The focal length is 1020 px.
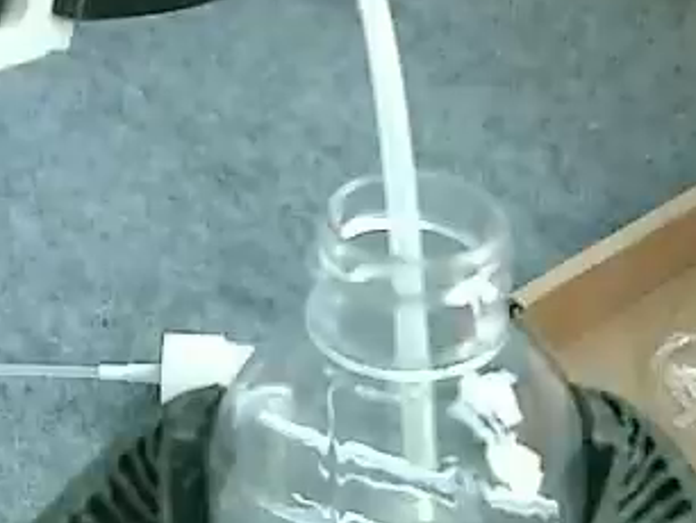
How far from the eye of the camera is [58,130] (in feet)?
1.16

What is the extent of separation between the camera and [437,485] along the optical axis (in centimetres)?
12.2

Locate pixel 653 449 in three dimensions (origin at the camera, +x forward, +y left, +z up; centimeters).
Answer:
(11.3, -3.4, -2.1)

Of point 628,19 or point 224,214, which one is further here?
point 628,19

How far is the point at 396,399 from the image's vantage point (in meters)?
0.12

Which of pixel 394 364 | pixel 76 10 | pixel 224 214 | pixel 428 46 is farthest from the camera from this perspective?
pixel 428 46

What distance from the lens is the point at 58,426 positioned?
293mm

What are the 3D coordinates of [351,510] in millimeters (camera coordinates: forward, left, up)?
(122, 0, -29)

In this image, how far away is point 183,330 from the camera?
0.31m

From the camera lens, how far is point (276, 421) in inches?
4.80

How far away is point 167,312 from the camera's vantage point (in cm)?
31.5

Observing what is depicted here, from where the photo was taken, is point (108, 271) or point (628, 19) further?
point (628, 19)

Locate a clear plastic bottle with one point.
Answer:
(380, 333)

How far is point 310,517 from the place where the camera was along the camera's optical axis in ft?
0.40

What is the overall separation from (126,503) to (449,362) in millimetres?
39

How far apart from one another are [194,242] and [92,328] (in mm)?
42

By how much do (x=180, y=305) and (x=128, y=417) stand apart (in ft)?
0.13

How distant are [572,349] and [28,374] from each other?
15.8 cm
